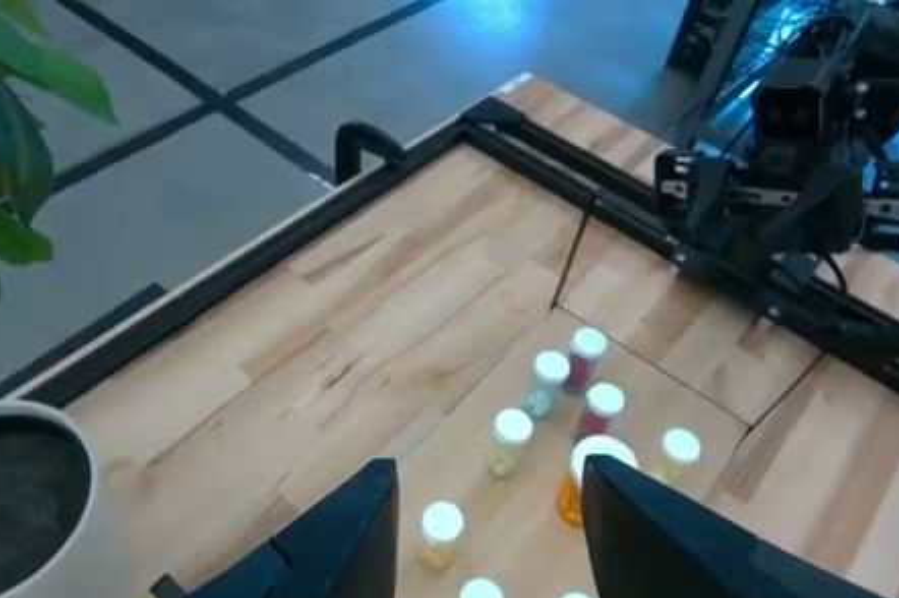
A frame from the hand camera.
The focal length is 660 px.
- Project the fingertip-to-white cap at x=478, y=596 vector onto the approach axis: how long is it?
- 22.9 centimeters
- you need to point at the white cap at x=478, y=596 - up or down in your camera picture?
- down
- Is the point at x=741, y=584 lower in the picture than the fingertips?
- yes
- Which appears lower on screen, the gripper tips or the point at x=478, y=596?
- the point at x=478, y=596
